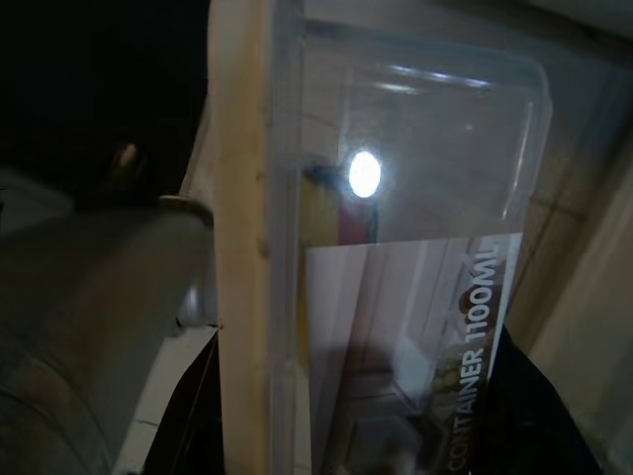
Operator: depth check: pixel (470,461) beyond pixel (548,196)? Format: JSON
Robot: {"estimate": false}
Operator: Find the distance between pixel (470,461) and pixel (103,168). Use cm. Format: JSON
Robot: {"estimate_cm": 65.2}
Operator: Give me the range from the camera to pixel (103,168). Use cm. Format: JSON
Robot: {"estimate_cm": 60.6}
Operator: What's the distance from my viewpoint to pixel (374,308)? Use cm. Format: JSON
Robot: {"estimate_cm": 6.7}
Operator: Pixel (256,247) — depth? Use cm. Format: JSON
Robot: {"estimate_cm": 6.1}
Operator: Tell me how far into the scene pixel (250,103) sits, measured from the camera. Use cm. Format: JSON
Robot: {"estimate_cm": 6.0}
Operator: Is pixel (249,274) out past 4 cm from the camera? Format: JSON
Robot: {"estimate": true}
